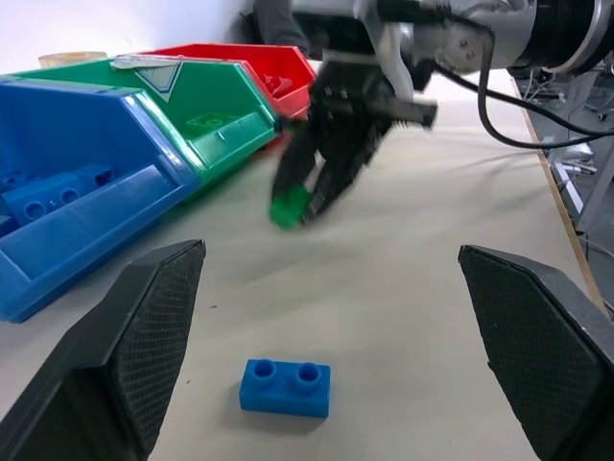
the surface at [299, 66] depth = 41cm
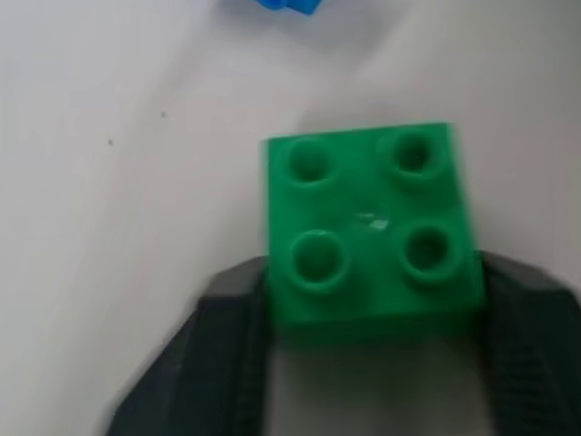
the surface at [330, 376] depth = 10cm
